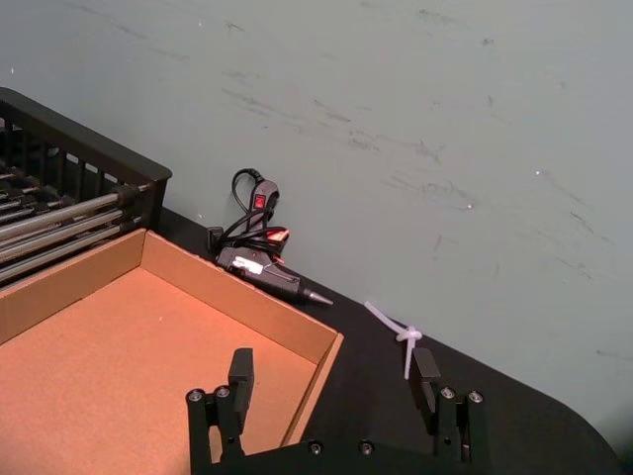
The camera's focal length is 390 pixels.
**I'd like the distance from the camera to the glue gun at <259, 264>. Answer in cm. Roughly is fine.**
Looks like 39 centimetres.

**I'd like the distance from the camera to point <309, 231>. Answer in cm. Roughly is fine.**
Looks like 42 centimetres.

**I'd like the distance from the camera to point <500, 382>. Answer in cm. Roughly is fine.**
Looks like 40 centimetres.

**I'd like the distance from the camera to point <100, 180>. Answer in cm. Roughly is fine.**
Looks like 35 centimetres.

**I'd like the distance from the camera to point <53, 304>. Answer in cm. Roughly is fine.**
Looks like 28 centimetres.

